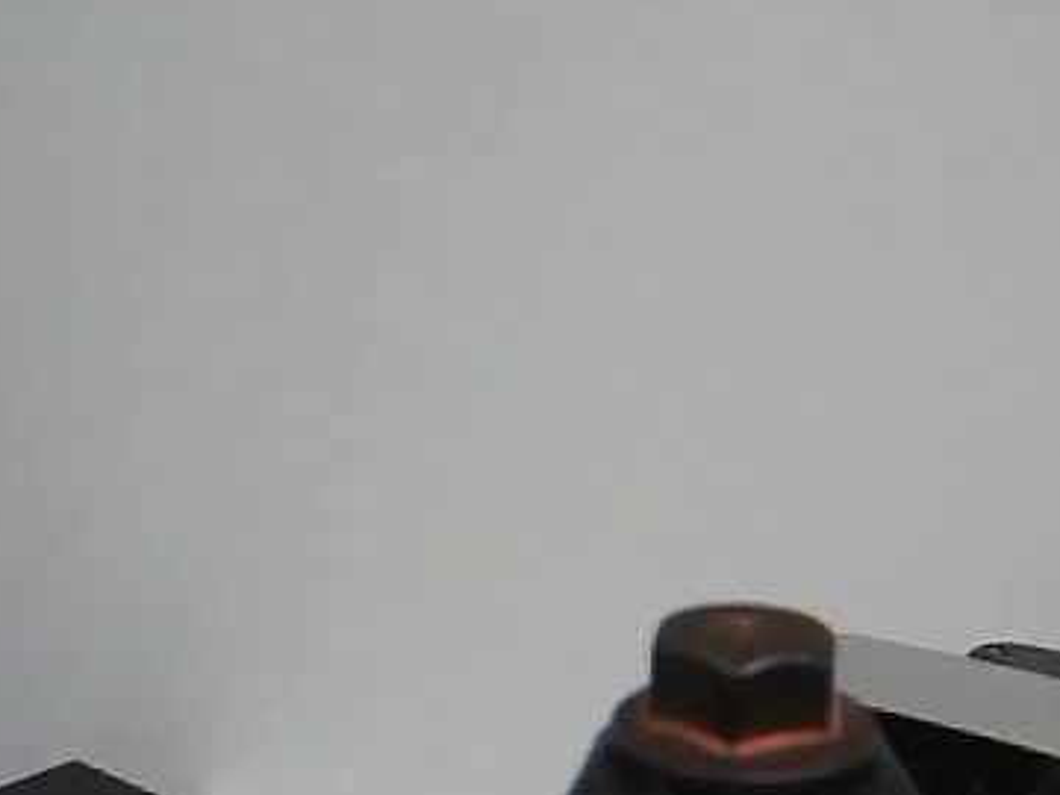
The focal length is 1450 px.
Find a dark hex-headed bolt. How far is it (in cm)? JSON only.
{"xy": [743, 669], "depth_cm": 10.3}
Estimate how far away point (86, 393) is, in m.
0.81
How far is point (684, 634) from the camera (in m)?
0.11
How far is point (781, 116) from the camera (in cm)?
65.3
